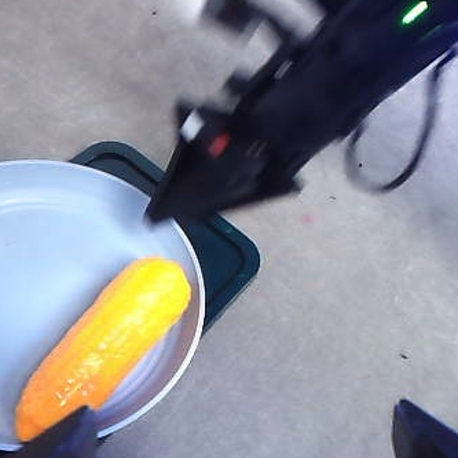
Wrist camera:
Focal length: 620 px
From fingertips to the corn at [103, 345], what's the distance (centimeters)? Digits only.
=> 24.9
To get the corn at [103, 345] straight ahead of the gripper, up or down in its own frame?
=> down
